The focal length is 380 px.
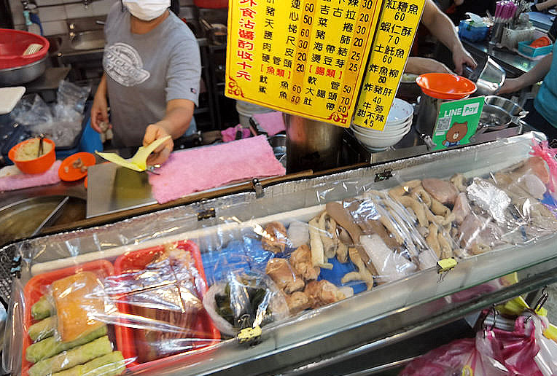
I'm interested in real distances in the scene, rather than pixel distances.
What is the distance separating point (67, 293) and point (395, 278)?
1188mm

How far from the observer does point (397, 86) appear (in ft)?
4.57

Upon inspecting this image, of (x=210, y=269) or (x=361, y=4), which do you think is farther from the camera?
(x=210, y=269)

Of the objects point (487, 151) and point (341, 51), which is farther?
point (487, 151)

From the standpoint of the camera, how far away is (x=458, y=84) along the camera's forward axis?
2118 mm

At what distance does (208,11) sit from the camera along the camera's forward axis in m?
5.49

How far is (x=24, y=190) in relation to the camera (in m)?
2.26

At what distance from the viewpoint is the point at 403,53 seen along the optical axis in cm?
133

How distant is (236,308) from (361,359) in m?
1.47

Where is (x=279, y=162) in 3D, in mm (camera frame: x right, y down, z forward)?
(5, -142, 2023)

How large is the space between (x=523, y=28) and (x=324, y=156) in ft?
14.0

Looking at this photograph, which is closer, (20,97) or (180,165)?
(180,165)

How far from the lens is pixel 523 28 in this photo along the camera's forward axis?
454 centimetres

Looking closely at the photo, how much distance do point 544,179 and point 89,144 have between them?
11.3 ft

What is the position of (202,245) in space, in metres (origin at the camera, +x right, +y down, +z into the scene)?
(-0.32, 0.24, 1.59)

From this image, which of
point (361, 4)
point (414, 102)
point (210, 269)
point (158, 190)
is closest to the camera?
point (361, 4)

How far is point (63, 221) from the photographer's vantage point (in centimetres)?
213

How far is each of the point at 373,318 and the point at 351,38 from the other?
1.05m

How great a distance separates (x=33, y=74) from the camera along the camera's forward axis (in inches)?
145

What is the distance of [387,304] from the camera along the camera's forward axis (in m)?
1.48

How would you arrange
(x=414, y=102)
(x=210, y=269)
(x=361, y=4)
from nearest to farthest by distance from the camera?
(x=361, y=4) → (x=210, y=269) → (x=414, y=102)

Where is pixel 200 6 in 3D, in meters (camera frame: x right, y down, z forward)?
(-1.14, -2.65, 5.35)

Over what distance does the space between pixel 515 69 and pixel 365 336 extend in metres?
4.00
